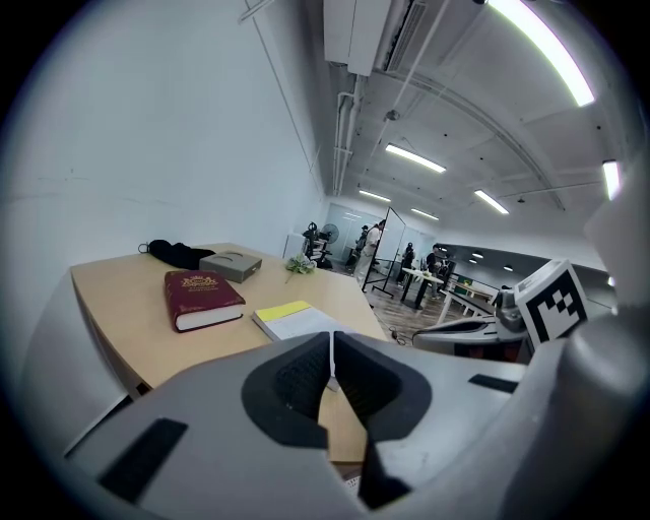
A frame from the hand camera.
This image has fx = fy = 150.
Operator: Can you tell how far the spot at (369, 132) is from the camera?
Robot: 3.07 meters
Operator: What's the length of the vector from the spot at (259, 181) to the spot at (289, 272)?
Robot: 0.99 meters
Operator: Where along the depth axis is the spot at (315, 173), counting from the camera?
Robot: 3.18 meters
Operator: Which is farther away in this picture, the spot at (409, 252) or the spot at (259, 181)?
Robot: the spot at (409, 252)
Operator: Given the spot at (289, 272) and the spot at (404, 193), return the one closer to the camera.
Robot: the spot at (289, 272)
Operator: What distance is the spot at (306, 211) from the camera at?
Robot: 3.44 meters
